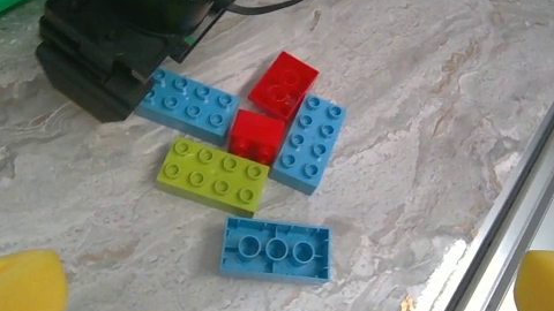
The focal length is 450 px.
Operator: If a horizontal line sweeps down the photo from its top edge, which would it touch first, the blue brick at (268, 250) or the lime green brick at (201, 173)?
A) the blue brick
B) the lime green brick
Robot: B
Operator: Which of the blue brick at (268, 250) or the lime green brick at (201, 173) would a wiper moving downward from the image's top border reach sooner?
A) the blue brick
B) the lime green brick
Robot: B
